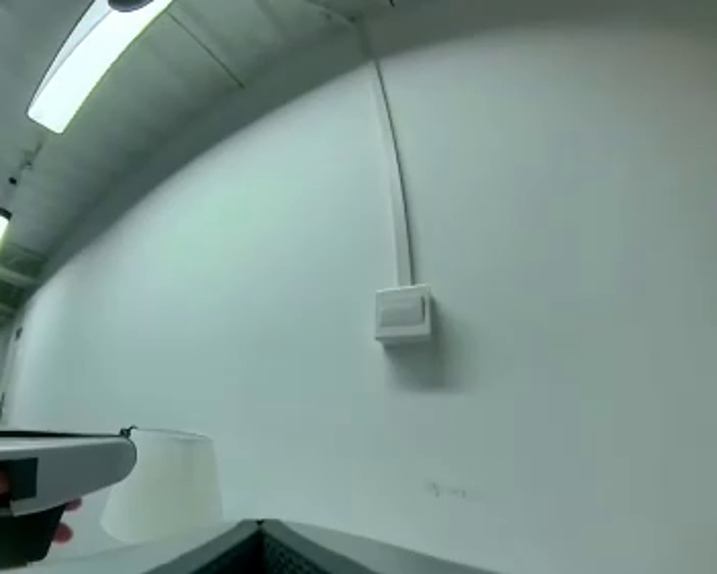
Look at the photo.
Question: depth from camera for point (479, 184)
No need to be exact.
Answer: 61 centimetres

Question: Need the closer of point (127, 389) and point (9, 315) to the camera.
Answer: point (127, 389)

Question: the depth at point (72, 311)? No need to be exact.
Answer: 126 centimetres

Question: Any idea how far point (242, 223) is from point (72, 311)? No need to be exact.
Answer: 134 centimetres

Question: What's the depth of point (23, 270) in this frame? No need to be exact.
Answer: 199 centimetres

